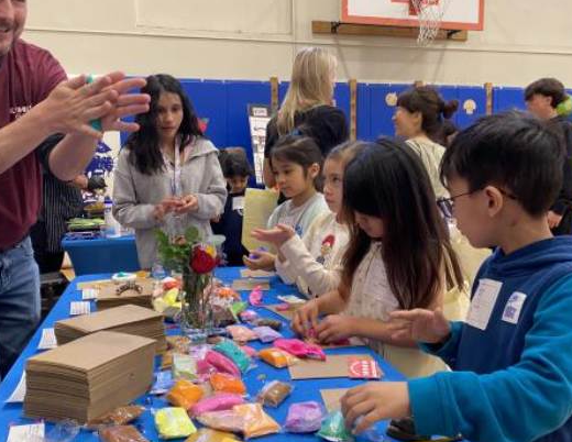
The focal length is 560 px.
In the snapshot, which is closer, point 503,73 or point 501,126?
point 501,126

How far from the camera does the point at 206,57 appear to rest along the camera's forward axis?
7.00 metres

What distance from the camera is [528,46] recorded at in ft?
27.2

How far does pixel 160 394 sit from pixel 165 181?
1.74m

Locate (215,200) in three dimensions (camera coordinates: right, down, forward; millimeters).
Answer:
(-369, -105, 2893)

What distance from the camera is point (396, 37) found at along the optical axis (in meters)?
7.67

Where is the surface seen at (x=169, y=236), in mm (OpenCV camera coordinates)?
(-378, 52, 1806)

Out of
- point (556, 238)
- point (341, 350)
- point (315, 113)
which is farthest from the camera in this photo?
point (315, 113)

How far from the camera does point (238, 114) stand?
6.72 meters

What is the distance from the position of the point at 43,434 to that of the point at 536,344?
3.09 ft

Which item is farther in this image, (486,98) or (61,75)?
(486,98)

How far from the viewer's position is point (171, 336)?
167 cm

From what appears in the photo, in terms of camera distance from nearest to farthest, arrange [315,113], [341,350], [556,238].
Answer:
[556,238] < [341,350] < [315,113]

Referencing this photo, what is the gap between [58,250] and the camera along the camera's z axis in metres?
4.26

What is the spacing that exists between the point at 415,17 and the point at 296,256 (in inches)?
248

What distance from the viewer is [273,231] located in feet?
6.44

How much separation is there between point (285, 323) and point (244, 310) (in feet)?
0.65

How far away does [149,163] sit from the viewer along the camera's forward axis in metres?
2.82

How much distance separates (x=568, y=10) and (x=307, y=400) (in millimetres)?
9019

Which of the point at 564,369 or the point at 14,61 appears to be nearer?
the point at 564,369

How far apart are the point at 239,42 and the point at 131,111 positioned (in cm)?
594

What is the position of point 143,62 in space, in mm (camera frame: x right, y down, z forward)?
(-1734, -1932, 6767)

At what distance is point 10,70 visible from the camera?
182 cm
